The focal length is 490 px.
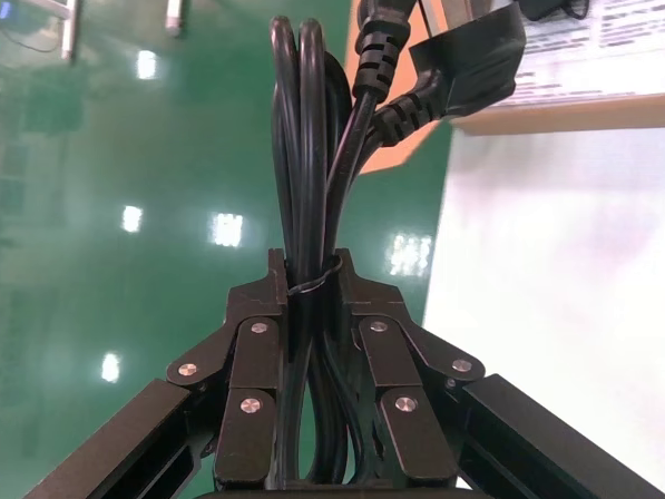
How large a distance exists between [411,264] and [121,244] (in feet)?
3.588

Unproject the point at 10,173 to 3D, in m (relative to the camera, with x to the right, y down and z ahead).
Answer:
(-1.537, -0.368, 2.159)

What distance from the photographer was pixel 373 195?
1225mm

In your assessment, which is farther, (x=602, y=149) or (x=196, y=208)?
(x=196, y=208)

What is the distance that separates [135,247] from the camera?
1659 millimetres

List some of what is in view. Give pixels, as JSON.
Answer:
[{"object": "looped power cord", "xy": [306, 123]}]

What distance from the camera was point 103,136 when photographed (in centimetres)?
180.2

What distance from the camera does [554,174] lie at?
38.95 inches

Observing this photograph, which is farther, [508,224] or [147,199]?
[147,199]

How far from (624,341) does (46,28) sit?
244.4 centimetres

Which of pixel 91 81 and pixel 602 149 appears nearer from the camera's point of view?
pixel 602 149

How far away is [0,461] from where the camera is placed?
2.019 m

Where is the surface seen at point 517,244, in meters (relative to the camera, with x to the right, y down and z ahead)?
(0.366, -0.009, 1.015)

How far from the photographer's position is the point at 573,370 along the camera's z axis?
37.48 inches

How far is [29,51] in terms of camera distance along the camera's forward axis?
7.014 ft

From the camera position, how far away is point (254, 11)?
4.777 ft

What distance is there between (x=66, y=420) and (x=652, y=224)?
6.466 feet

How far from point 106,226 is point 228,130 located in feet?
2.180
